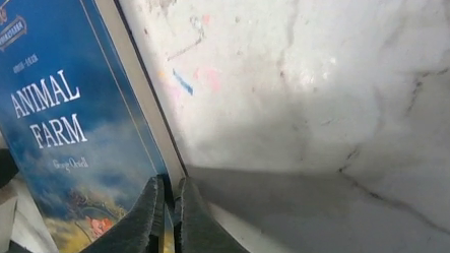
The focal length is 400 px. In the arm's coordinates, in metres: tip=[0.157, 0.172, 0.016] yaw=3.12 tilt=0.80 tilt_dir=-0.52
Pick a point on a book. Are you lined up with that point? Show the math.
Book: at (48, 46)
Spot straight below the gripper: (187, 179)
Gap right in the picture ~ -0.063 m
Gap up in the picture ~ 0.044 m
Picture right, in the arm's axes = (cos(yaw), sin(yaw)) = (cos(3.12), sin(3.12)) = (-1.000, 0.022)
Picture up, in the arm's axes = (-sin(yaw), cos(yaw)) = (-0.022, -1.000)
Move = gap right * picture right + gap up * picture up = -0.063 * (-1.000, 0.022) + 0.044 * (-0.022, -1.000) = (0.062, -0.045) m
Goal = tip + move = (0.157, 0.172) + (0.062, -0.045) = (0.219, 0.127) m
Distance to move = sqrt(0.062**2 + (-0.045)**2) = 0.077 m
Lined up (within 0.02 m)? 0.077 >= 0.02, so no
